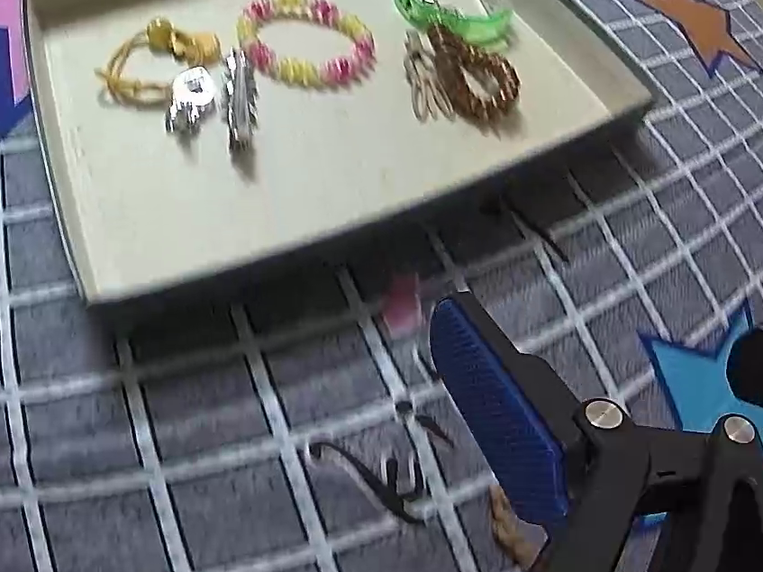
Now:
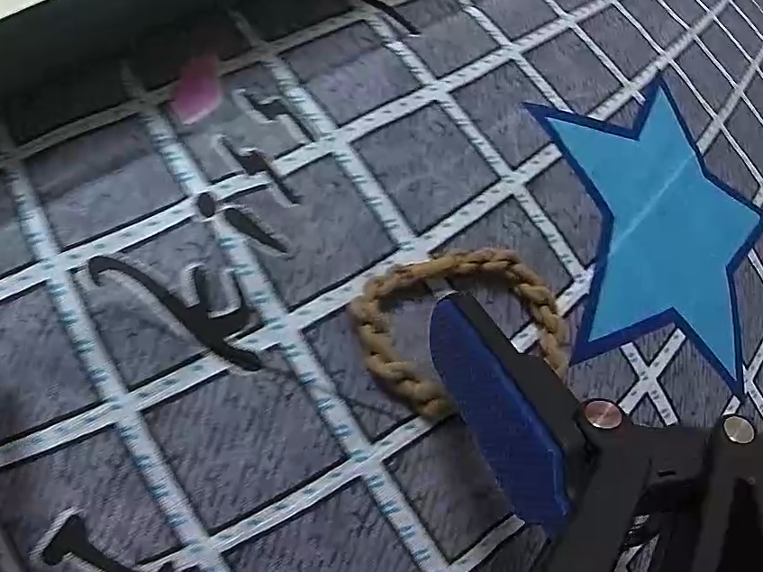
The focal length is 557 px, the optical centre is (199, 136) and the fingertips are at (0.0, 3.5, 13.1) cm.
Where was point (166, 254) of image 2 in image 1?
[370, 444]
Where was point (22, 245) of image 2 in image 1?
[260, 422]
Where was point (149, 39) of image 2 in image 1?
[365, 251]
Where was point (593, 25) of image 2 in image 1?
[702, 254]
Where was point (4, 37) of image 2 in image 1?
[263, 264]
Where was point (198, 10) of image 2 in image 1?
[404, 229]
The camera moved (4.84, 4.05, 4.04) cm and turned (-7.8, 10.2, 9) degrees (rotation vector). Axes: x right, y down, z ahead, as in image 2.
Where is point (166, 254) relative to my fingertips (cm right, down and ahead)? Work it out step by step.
Same point in image 1: (370, 444)
Lens distortion: too large to triangulate
Depth ≈ 13.9 cm
Right of the camera = (x - centre x) * depth / focal length = (166 - 199) * 13.9 / 557 = -0.8 cm
Down from the camera = (y - centre y) * depth / focal length = (254 - 136) * 13.9 / 557 = 2.9 cm
From the fingertips = (right, down, depth) - fingertips = (-0.8, 2.9, 13.9) - (0.0, 3.5, 13.1) = (-0.8, -0.6, 0.8) cm
Between the fingers? maybe
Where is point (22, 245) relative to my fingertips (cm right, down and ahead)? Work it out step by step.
Same point in image 1: (260, 422)
Lens distortion: too large to triangulate
Depth ≈ 14.0 cm
Right of the camera ≈ -4.7 cm
Down from the camera ≈ 2.9 cm
From the fingertips = (right, down, depth) - fingertips = (-4.7, 2.9, 14.0) - (0.0, 3.5, 13.1) = (-4.7, -0.6, 0.9) cm
Between the fingers? maybe
